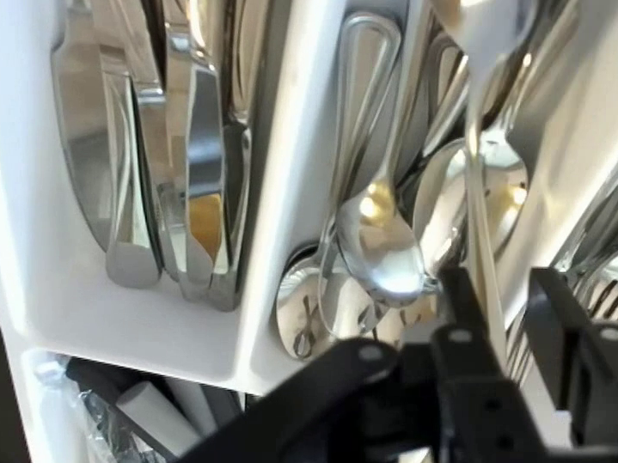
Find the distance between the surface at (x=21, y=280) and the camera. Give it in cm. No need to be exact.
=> 26 cm
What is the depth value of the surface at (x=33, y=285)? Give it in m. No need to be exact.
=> 0.27 m
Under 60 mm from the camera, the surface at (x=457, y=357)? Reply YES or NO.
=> NO
